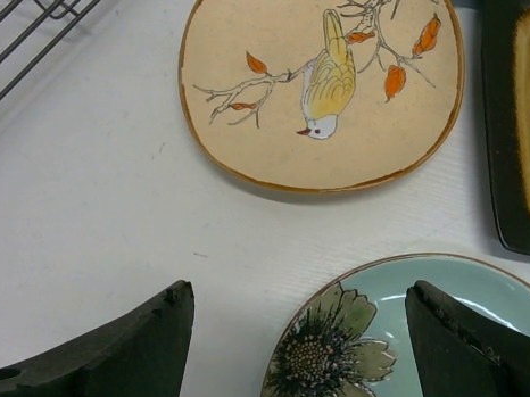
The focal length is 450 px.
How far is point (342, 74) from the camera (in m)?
0.33
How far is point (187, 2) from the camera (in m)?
0.36
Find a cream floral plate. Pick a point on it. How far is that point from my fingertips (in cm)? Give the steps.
Where the fingertips would meet: pixel (298, 291), depth ≈ 14.9 cm
Cream floral plate: pixel (323, 50), depth ≈ 33.2 cm
Ahead = object depth - fingertip depth = 33.2 - 14.9 = 18.3 cm
Right of the fingertips ≈ 1.6 cm
Down from the fingertips ≈ -15.0 cm
Total distance = sqrt(ahead^2 + right^2 + down^2) = sqrt(18.3^2 + 1.6^2 + (-15.0)^2) = 23.7 cm
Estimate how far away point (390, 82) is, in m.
0.32
